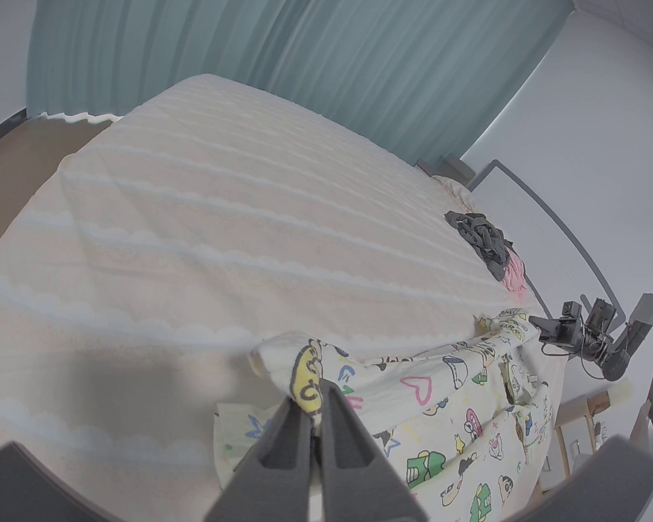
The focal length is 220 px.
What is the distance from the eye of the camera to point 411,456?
0.433 feet

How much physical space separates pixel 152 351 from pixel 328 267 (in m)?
0.191

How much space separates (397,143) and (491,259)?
123.4 cm

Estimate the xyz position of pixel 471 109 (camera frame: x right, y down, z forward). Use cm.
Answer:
(120.3, -125.7, 140.2)

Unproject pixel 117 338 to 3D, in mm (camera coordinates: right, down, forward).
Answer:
(-136, 49, 101)

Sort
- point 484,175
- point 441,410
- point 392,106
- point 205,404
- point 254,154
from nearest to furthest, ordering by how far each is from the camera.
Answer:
point 205,404 → point 441,410 → point 254,154 → point 392,106 → point 484,175

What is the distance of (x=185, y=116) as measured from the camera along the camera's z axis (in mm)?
336

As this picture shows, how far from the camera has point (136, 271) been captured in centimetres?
13.5

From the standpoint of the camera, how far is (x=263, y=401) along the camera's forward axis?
0.127 m

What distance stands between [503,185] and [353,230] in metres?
1.775

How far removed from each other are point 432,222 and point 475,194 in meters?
1.405

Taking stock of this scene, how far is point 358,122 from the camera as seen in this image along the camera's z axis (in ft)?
4.391

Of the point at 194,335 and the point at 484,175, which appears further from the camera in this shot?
the point at 484,175

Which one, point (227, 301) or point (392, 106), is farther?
point (392, 106)

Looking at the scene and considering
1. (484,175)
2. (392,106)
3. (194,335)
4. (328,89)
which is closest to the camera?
(194,335)

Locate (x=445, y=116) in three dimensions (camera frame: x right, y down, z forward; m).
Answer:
(0.949, -1.146, 1.430)

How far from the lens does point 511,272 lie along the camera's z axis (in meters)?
0.683

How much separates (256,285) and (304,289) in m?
0.048

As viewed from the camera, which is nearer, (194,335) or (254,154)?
(194,335)

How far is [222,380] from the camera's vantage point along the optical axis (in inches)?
4.85

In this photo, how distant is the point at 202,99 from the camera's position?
446 mm

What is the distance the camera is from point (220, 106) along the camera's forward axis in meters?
0.450

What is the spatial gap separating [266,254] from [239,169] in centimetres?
16.6
